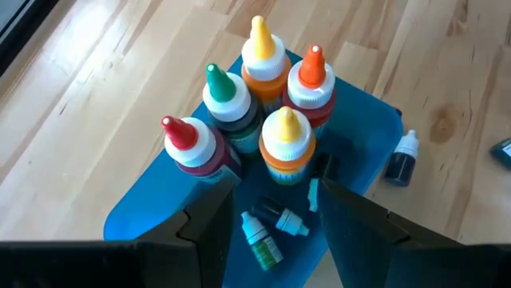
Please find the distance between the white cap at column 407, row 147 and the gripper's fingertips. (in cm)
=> Approx. 15.0 centimeters.
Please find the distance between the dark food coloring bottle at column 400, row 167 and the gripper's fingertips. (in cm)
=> Approx. 14.1 centimeters.
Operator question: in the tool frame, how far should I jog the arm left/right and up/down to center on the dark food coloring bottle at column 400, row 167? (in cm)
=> 10.4 centimeters right / 3.0 centimeters down.
